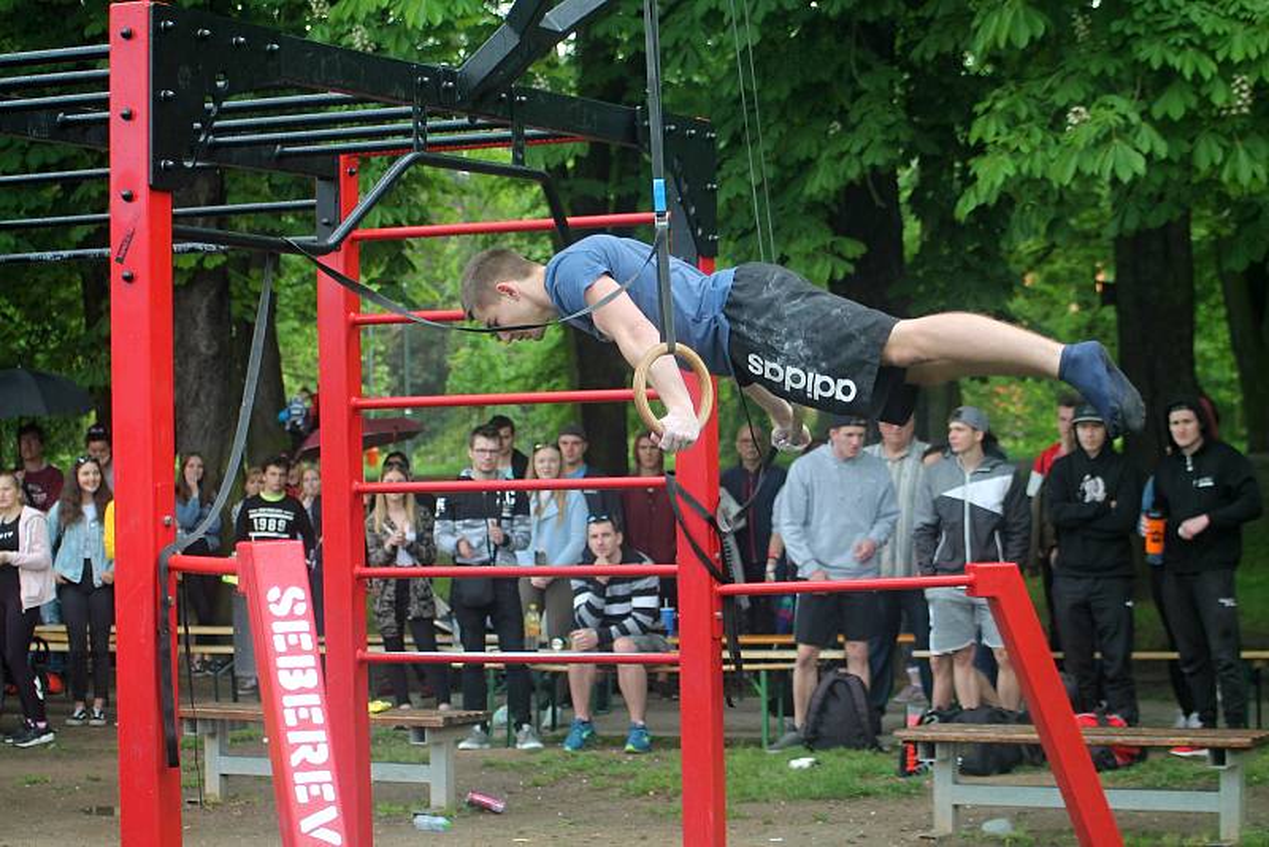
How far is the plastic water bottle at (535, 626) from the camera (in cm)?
1866.0
